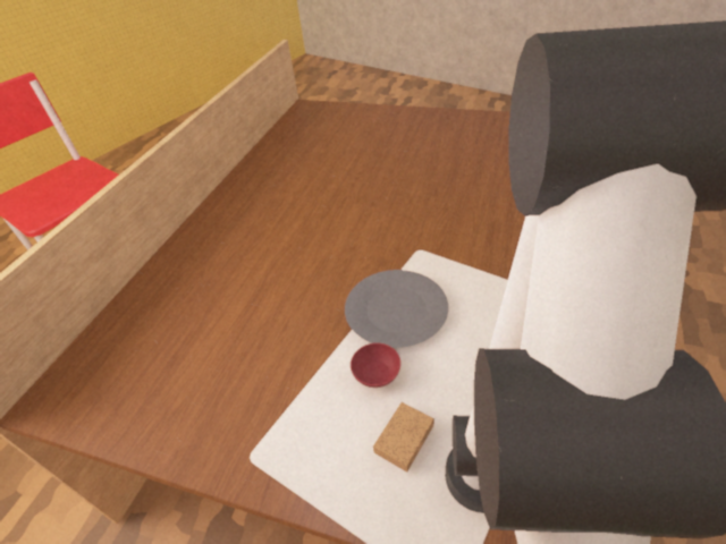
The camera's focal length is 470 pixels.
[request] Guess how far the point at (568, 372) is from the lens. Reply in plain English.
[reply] Roughly 222mm.
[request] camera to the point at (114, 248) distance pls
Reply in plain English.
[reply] Close to 1246mm.
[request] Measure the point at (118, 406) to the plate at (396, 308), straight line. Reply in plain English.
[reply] It comes to 659mm.
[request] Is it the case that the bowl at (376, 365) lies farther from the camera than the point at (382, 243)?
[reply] no
